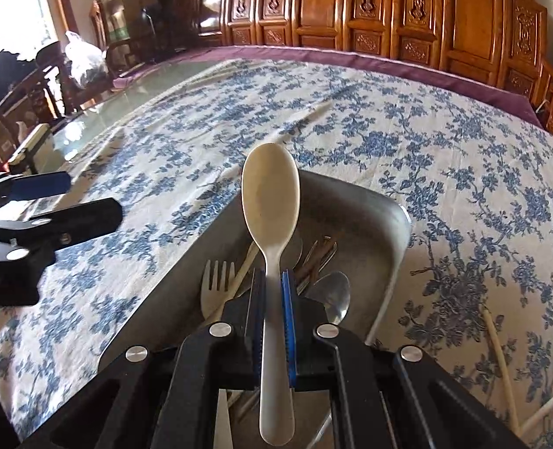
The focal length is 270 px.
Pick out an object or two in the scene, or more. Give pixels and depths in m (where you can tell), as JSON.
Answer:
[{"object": "metal spoon", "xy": [334, 297], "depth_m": 0.168}, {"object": "cream plastic spoon", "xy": [270, 196], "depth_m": 0.144}, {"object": "cream fork", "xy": [216, 288], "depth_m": 0.185}, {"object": "blue floral tablecloth", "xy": [471, 161], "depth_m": 0.271}, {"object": "cream chopstick", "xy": [501, 358]}, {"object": "metal tray", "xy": [395, 231], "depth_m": 0.178}]

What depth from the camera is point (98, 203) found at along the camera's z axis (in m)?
0.113

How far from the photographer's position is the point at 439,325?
16.2 centimetres

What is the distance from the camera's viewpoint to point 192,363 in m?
0.063

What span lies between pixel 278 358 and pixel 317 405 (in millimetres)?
80

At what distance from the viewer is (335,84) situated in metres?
0.445

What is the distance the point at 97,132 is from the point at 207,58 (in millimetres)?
933

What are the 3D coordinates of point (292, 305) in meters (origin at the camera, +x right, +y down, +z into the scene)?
(0.006, 0.030, 0.097)

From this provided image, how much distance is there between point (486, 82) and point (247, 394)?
1231mm

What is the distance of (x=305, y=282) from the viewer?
0.197 meters

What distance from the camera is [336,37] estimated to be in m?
0.983

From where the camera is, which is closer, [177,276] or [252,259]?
[177,276]

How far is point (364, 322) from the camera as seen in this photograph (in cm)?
17.3

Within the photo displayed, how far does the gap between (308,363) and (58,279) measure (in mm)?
291

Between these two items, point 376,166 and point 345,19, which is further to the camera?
point 345,19

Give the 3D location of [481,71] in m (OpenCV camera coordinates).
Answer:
(0.823, -0.594, 0.706)

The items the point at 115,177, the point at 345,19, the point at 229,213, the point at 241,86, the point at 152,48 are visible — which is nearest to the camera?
the point at 229,213

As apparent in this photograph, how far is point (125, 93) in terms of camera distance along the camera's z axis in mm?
615
